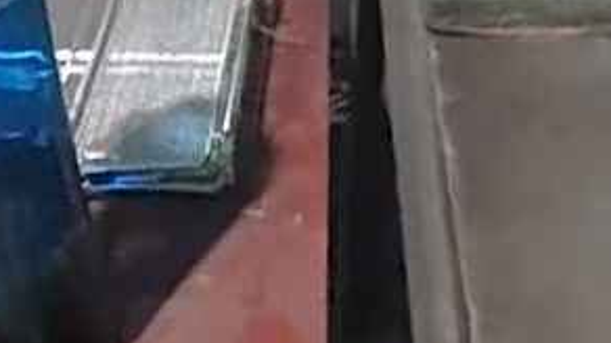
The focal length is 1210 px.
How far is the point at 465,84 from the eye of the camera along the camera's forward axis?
39.5cm

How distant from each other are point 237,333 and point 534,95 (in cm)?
30.1

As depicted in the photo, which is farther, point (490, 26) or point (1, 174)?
point (1, 174)

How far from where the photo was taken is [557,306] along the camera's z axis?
0.331 metres

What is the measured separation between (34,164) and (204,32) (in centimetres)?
24.9

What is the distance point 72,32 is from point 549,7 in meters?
0.418

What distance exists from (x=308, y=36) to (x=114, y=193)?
258 millimetres

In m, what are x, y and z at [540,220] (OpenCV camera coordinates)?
(0.070, 0.015, 0.355)

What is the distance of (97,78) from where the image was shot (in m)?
0.769

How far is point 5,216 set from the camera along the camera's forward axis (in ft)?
1.941

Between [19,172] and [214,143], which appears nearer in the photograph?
[19,172]

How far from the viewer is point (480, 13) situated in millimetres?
447

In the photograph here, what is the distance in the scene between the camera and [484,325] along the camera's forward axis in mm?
321

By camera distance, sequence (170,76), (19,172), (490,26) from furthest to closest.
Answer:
1. (170,76)
2. (19,172)
3. (490,26)

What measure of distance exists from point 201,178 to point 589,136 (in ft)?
1.205

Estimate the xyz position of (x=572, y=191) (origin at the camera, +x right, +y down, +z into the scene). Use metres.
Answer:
(0.081, 0.006, 0.364)

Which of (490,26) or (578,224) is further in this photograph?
(490,26)

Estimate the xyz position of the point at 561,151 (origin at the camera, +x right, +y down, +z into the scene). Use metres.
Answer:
(0.080, -0.006, 0.376)

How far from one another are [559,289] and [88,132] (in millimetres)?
441

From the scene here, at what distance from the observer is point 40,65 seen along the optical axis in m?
0.542

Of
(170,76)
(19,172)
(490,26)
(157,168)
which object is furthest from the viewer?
(170,76)

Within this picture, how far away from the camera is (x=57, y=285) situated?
58.7 centimetres

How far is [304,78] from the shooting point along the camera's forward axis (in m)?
0.841
